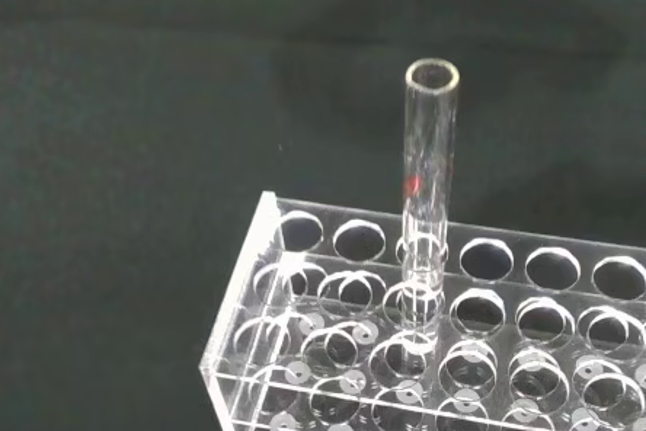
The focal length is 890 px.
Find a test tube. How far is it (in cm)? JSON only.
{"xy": [431, 79], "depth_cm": 27.2}
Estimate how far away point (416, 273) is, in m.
0.323
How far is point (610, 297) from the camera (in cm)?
31.4
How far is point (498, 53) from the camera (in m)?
0.490
